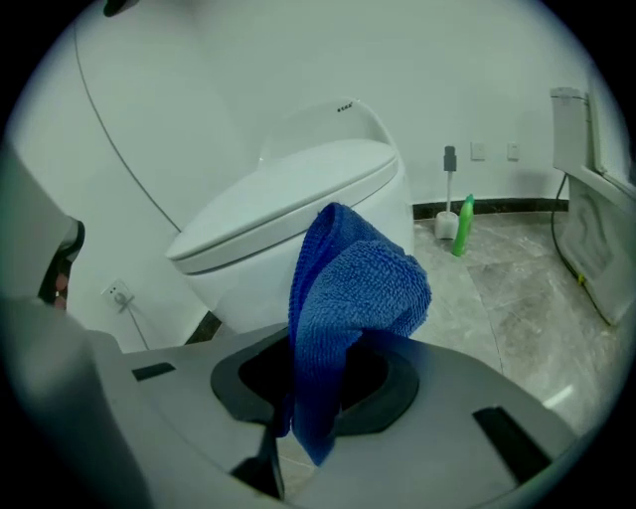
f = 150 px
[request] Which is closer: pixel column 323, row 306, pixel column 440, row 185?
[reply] pixel column 323, row 306
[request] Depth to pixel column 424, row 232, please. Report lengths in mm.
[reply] 662 millimetres
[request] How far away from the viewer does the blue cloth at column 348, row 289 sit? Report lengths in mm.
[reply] 75 millimetres
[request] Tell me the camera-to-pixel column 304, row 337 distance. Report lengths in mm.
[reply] 71 millimetres
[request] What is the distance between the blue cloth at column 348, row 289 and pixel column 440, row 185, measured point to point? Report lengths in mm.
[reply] 926 millimetres
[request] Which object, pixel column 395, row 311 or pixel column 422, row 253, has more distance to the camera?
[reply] pixel column 422, row 253
